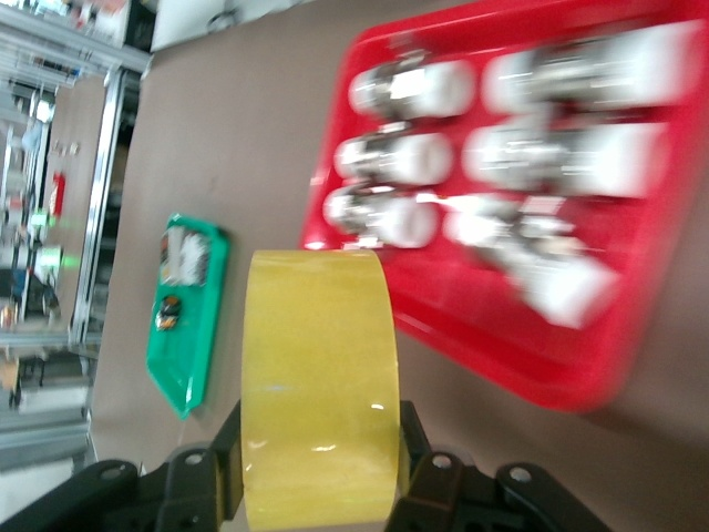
depth from camera for the yellow roll at pixel [319, 388] Answer: about 0.115 metres
I need the actual distance from the yellow roll at pixel [319, 388] to point [391, 359], not the on-screen one. Answer: about 0.023 metres
From the camera's point of view, is point [458, 81] or point [339, 120] farther away? Answer: point [339, 120]
What's farther from the viewpoint: point [180, 476] or point [111, 111]? Answer: point [111, 111]
how about point [286, 58], is it farther than 1.1 metres from the camera
(yes/no) Answer: no
Depth to point [391, 359], please. Answer: about 0.124 metres
